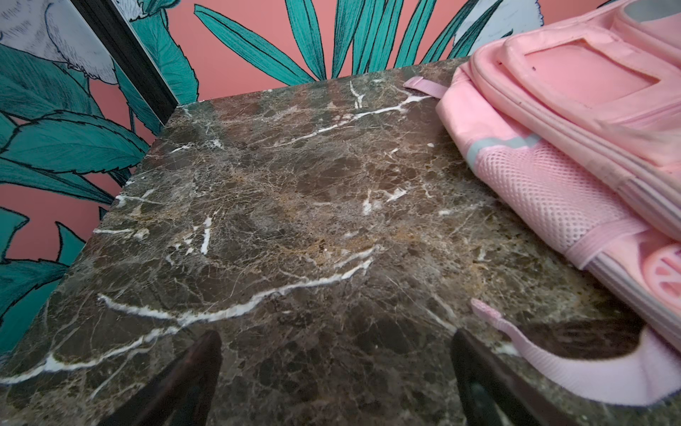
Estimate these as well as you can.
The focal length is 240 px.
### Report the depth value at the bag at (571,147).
6.5 in

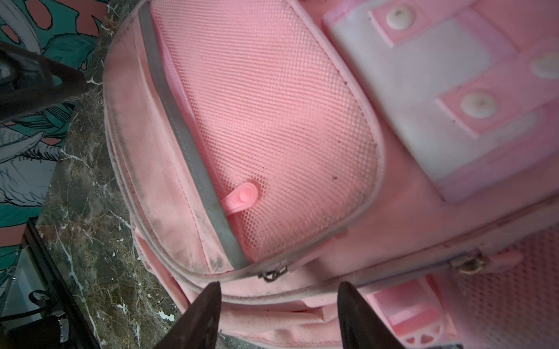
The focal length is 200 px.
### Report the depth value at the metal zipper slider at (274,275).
4.4 in

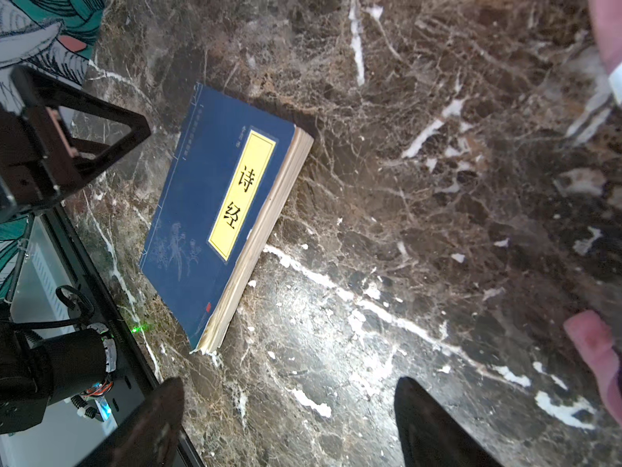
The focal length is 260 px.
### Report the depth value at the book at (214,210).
8.4 in

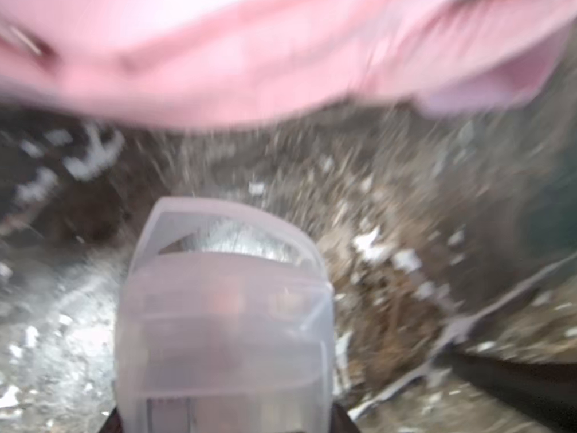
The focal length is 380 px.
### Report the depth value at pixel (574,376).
6.3 in

